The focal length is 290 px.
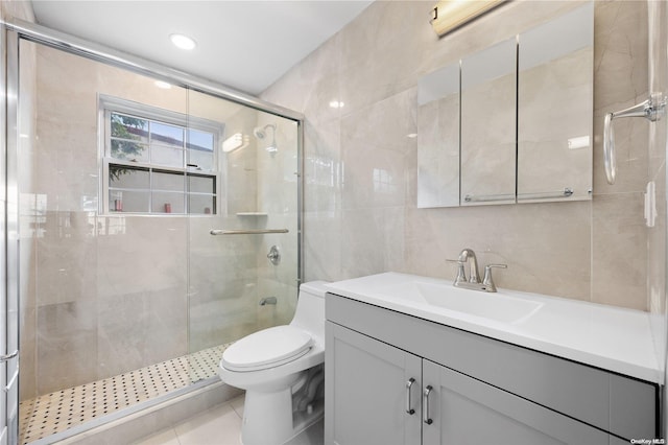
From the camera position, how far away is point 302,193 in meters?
2.31

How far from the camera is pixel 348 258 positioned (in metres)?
1.89

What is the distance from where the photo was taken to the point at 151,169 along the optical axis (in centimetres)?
223

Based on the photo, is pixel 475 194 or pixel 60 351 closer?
pixel 475 194

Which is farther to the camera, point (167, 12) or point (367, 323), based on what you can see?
point (167, 12)

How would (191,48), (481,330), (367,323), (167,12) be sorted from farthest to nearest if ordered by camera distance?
(191,48) → (167,12) → (367,323) → (481,330)

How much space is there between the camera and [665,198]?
53 centimetres

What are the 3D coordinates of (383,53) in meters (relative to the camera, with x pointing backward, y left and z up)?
(-1.69, -0.29, 0.99)

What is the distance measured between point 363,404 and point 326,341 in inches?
11.4

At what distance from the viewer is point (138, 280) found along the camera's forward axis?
7.11ft

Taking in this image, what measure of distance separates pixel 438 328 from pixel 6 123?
187 centimetres

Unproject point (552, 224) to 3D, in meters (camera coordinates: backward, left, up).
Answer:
(-1.07, -0.82, -0.01)

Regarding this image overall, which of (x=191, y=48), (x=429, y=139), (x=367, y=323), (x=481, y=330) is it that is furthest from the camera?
(x=191, y=48)

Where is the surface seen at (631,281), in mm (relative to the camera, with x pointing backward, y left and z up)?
(-916, -948, -188)

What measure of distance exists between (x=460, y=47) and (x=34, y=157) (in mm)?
2518

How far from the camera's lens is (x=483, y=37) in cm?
127

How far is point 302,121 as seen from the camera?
228 cm

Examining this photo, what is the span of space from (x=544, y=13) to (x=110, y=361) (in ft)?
10.3

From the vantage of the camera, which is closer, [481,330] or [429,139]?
[481,330]

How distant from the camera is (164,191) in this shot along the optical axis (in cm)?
228

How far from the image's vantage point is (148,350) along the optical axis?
2195mm

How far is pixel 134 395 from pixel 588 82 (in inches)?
109

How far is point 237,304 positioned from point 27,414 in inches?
48.1
